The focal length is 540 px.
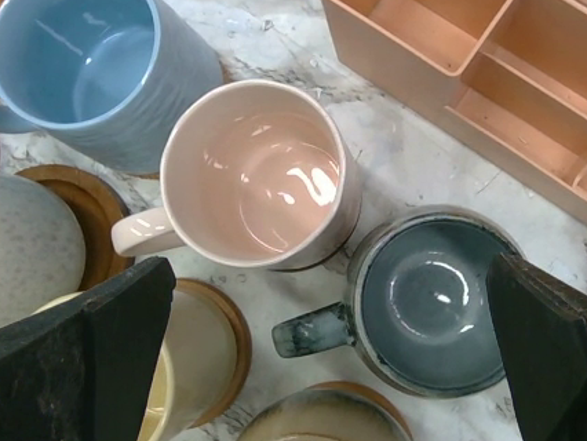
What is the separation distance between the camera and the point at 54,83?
1.085ft

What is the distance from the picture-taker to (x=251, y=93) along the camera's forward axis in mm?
261

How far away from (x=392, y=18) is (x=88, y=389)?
0.987ft

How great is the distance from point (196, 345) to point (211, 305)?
0.189 feet

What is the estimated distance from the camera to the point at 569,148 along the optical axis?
298 millimetres

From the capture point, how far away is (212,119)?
0.269m

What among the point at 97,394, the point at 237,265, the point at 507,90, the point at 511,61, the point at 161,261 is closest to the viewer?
the point at 97,394

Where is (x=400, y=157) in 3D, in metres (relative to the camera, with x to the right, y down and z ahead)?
(0.067, -0.039, 0.333)

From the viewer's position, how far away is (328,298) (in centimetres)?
33.3

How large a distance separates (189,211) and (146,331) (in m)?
0.137

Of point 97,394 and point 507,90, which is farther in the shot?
point 507,90

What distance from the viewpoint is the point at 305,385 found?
0.331 meters

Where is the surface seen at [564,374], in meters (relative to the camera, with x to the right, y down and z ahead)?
(0.049, 0.028, 0.095)

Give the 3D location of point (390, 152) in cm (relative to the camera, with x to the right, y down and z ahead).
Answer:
(6.1, -4.3, 33.5)

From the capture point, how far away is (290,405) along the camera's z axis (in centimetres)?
26.5

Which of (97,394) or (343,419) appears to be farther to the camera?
(343,419)

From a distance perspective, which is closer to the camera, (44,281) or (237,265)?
(237,265)

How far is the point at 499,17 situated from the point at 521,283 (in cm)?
17.2

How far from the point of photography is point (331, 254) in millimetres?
325

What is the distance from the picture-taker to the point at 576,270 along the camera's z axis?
0.307m

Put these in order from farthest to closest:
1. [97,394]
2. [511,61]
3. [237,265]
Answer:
[511,61] → [237,265] → [97,394]

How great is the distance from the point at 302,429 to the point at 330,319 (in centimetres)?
4.9

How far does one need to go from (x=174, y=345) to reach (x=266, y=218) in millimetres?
108
